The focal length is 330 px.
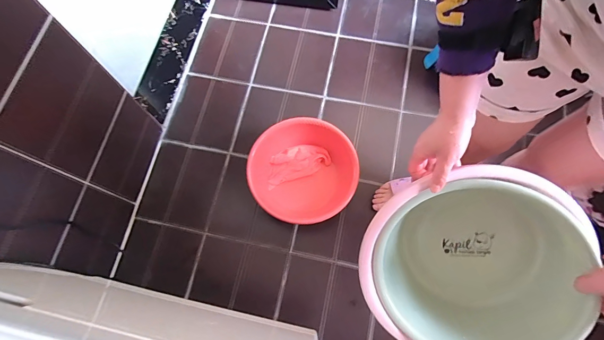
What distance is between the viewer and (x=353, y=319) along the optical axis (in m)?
1.048

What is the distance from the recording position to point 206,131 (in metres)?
1.235

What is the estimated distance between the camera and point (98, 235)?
0.969 m

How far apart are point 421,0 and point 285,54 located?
61.0cm

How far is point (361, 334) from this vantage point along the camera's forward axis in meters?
1.031

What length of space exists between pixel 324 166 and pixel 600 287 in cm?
82.6

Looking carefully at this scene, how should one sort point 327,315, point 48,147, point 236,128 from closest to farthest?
point 48,147
point 327,315
point 236,128

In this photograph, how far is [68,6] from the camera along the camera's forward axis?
143.5 cm

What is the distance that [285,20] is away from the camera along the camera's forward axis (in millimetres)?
1361

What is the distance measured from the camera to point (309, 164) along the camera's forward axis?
1165mm

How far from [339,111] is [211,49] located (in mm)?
584

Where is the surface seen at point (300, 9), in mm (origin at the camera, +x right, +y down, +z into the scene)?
(-6, -670, 1361)

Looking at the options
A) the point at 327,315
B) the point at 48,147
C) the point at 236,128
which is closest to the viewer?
the point at 48,147

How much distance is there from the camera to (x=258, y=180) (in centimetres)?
116.3

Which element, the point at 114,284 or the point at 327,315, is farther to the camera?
the point at 327,315

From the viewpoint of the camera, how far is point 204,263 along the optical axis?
109.5 centimetres

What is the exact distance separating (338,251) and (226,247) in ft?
1.272

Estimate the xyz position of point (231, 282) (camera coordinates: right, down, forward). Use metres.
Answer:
(-0.244, 0.391, 1.129)

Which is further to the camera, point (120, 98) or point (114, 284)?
point (120, 98)

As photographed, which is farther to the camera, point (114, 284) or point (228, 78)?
point (228, 78)

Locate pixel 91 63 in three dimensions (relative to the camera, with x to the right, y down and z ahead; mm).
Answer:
(-541, -273, 836)

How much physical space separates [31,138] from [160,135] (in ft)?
1.699

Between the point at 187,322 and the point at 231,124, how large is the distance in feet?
2.626
